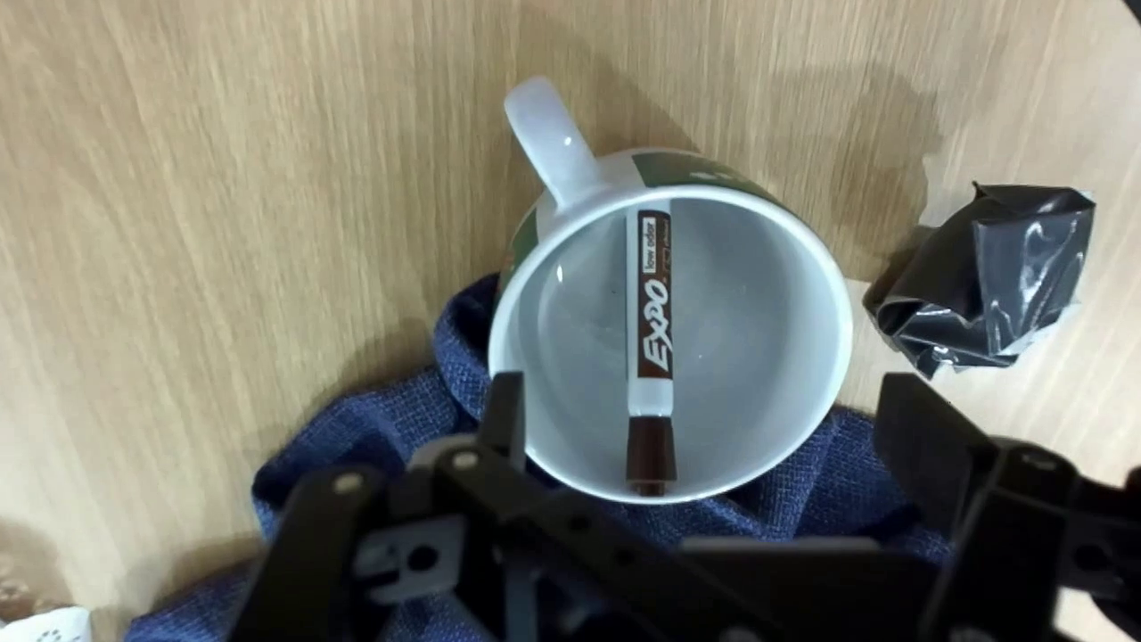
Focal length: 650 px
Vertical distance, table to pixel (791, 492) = 44 mm
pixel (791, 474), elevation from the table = 41 mm
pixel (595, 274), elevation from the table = 16 mm
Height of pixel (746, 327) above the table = 46 mm
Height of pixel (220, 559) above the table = 0 mm
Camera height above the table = 270 mm
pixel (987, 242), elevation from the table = 51 mm
